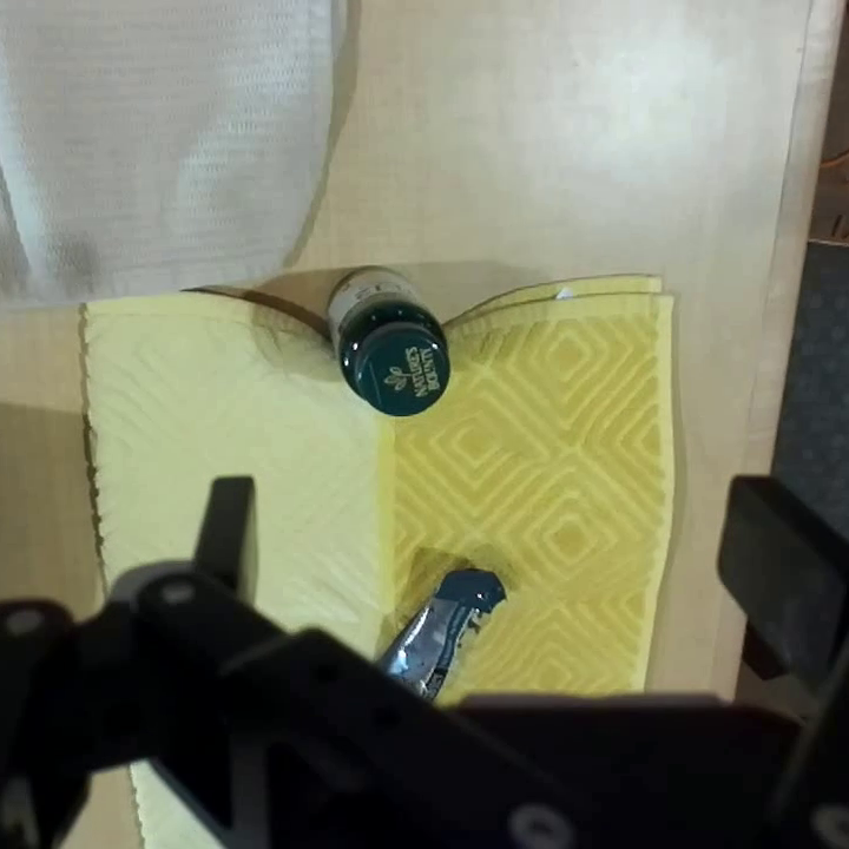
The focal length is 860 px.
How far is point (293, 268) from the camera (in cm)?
45.4
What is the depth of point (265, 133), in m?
0.409
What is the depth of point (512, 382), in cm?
46.7
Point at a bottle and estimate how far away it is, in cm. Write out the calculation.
Pixel: (382, 326)
Endpoints: (343, 373), (429, 311)
Apparent size = sqrt((429 - 343)^2 + (373 - 311)^2) = 106 px
Physical size ≈ 4.6 cm
Distance = focal length * physical size / apparent size = 860 * 4.6 / 106 = 37.3 cm
